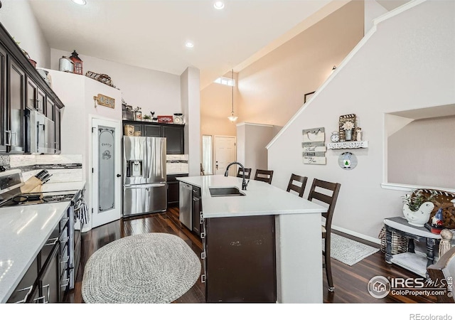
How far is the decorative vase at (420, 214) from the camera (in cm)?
233.6
